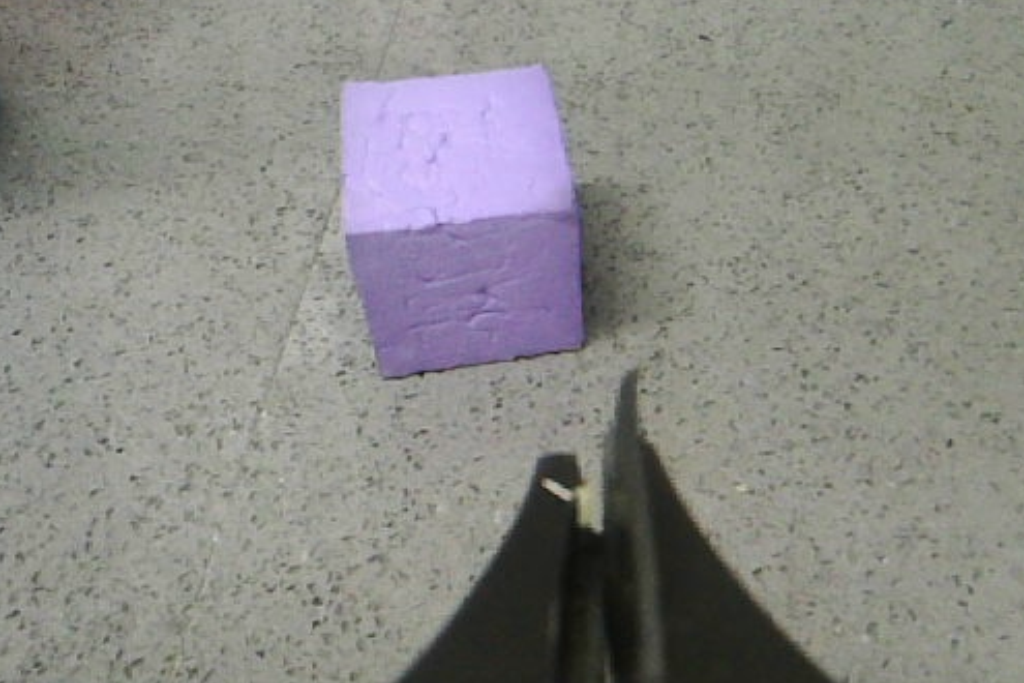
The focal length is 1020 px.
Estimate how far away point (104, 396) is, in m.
0.290
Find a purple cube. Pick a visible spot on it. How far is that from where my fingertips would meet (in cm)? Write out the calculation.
Where the fingertips would meet: at (607, 528), depth ≈ 11.7 cm
Purple cube: at (460, 210), depth ≈ 25.4 cm
Ahead = object depth - fingertip depth = 25.4 - 11.7 = 13.7 cm
Right of the fingertips ≈ -3.3 cm
Down from the fingertips ≈ -4.2 cm
Total distance = √(ahead² + right² + down²) = √(13.7² + (-3.3)² + (-4.2)²) = 14.7 cm
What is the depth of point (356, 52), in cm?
39.6
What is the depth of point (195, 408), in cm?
28.6
